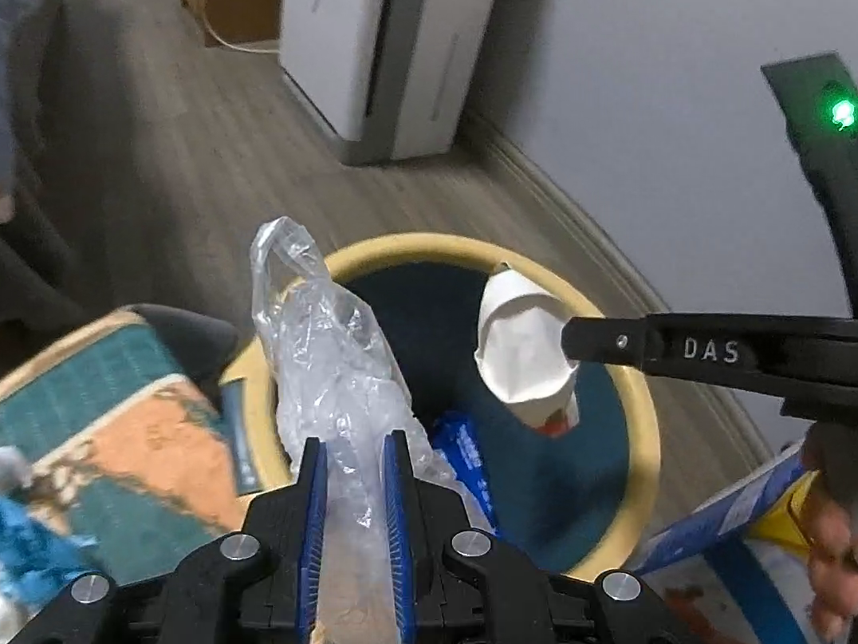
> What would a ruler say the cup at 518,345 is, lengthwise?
6.6 centimeters
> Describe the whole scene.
A black gripper with blue-lined jaws holds a clear, crumpled plastic bag over a round, dark-lined bin with a yellowish rim, which has a blue wrapper inside. To the right, a black tool marked "DAS" holds a crumpled white paper item over the same bin, with part of a hand visible below it. A patterned green and orange item lies to the left, and a white and grey appliance stands on the wood-look floor by a pale wall.
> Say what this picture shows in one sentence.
Two black grippers hold a clear plastic bag and a crumpled white paper item over a round bin on a wood-look floor.
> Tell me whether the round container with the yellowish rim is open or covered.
It is open at the top.
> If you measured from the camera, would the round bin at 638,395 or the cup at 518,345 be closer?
the cup
